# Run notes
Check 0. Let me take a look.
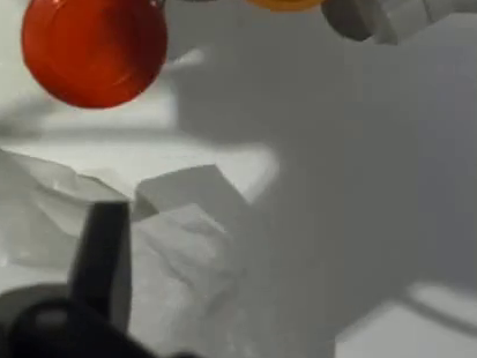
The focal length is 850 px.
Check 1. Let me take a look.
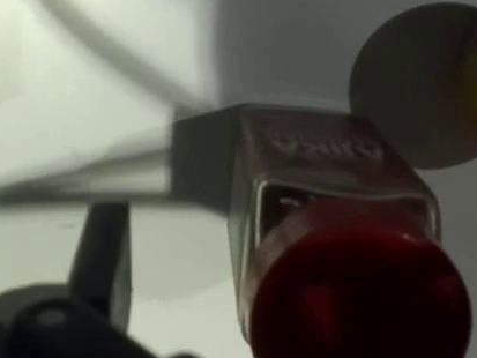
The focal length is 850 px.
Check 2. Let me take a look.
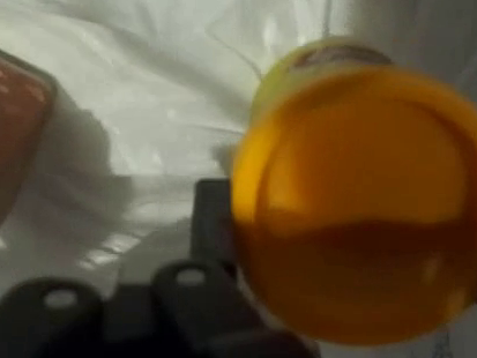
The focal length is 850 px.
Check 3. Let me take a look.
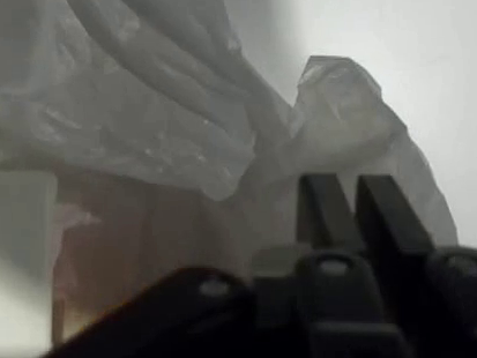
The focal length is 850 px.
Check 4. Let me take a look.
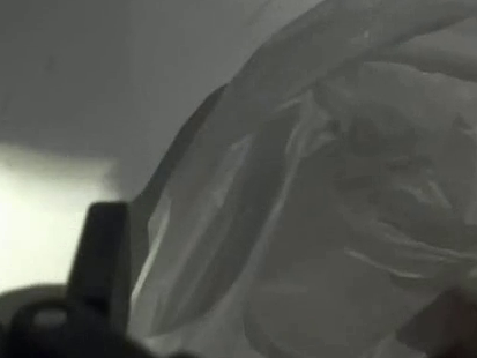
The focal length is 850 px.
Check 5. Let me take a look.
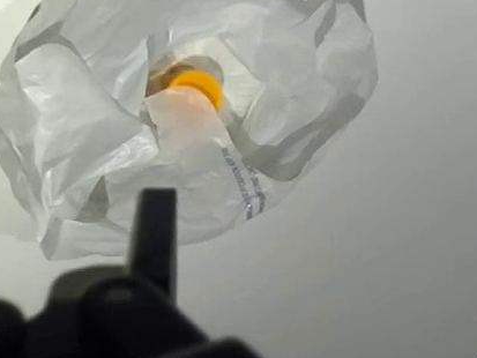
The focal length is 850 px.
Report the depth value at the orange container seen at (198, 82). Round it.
Roughly 73 centimetres
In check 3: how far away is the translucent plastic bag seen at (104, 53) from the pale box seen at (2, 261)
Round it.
Roughly 8 centimetres
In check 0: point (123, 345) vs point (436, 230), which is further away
Point (436, 230)
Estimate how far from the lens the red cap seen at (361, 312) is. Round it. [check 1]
Roughly 18 centimetres
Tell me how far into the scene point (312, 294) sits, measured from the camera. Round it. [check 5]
Roughly 101 centimetres
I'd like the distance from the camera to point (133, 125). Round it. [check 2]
Roughly 22 centimetres
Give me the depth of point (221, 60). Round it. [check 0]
Roughly 37 centimetres
